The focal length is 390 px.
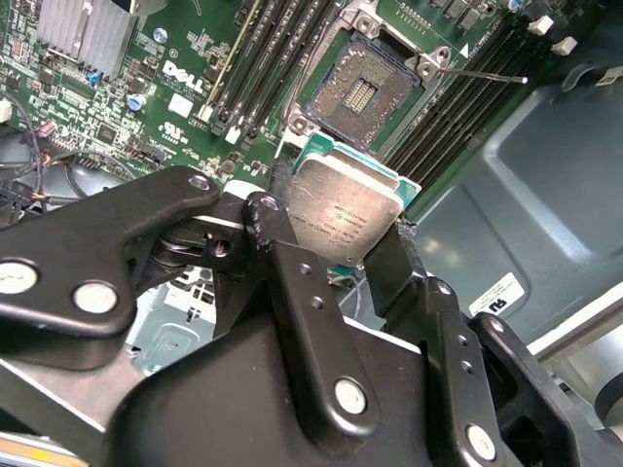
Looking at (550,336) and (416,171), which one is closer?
(550,336)

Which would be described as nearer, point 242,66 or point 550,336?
point 550,336

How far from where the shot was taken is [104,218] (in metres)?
0.08

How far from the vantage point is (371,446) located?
0.205ft

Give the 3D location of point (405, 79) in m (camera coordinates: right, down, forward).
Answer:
(0.059, -0.095, 0.239)

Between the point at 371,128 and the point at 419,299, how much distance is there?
169 millimetres

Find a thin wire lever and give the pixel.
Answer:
(488,75)

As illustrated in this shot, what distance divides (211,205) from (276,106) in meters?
0.17

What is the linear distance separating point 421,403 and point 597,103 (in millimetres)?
210

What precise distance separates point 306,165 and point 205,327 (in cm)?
15.6

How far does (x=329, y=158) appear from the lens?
5.51 inches

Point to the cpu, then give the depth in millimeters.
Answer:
(341, 210), 146 millimeters

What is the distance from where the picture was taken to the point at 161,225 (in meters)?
0.09

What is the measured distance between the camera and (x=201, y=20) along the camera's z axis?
224mm

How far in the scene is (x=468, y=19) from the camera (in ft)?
0.71

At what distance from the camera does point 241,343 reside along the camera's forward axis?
0.228ft

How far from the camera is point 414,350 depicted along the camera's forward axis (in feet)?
0.30

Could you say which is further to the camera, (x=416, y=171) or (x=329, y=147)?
(x=416, y=171)

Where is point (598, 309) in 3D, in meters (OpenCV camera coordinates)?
(0.110, 0.030, 0.146)
